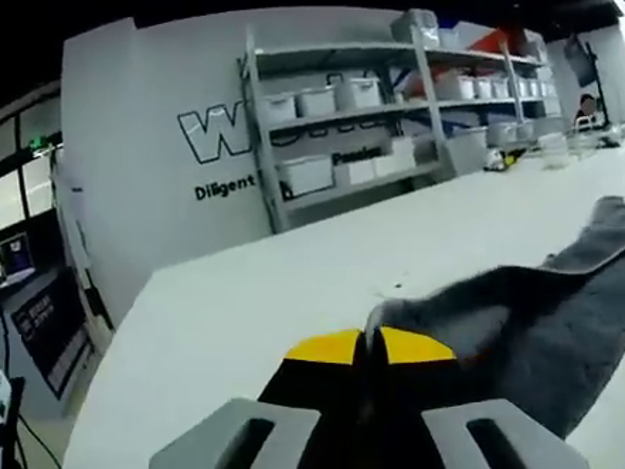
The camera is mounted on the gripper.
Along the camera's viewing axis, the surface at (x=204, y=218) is 247 cm out.
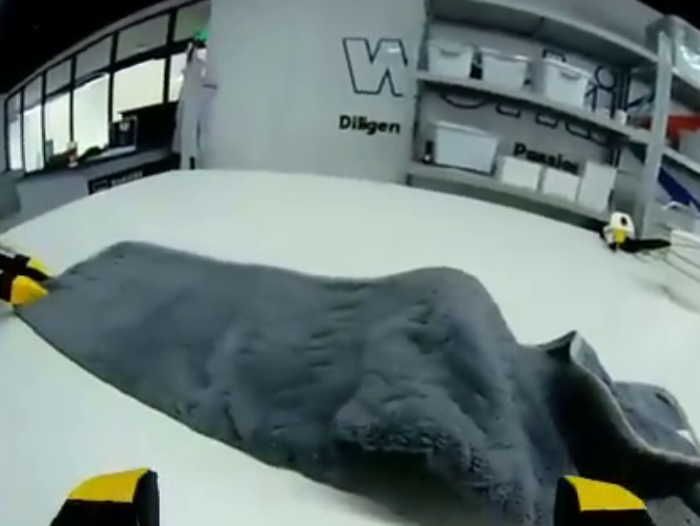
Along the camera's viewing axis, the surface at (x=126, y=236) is 48 cm out.
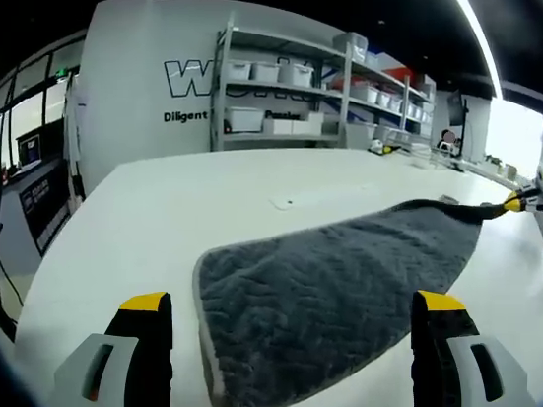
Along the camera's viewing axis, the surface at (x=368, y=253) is 25 cm out.
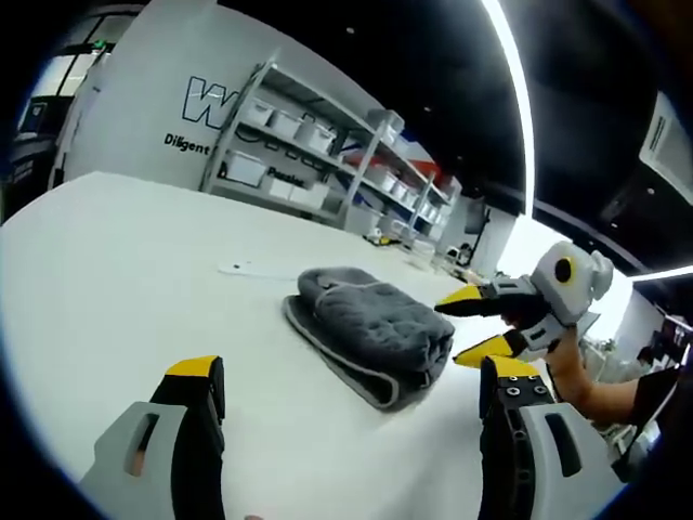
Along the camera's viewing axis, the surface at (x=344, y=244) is 90 cm out.
